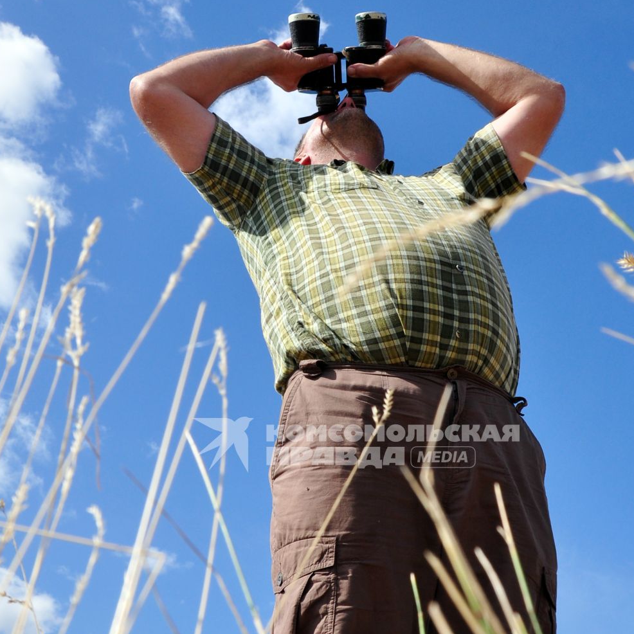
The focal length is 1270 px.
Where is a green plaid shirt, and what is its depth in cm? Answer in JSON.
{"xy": [352, 230], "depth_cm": 195.7}
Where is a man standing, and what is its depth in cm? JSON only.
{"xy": [377, 525], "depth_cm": 176.2}
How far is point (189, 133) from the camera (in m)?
2.09
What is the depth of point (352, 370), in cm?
185.1
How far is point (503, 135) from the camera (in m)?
2.19
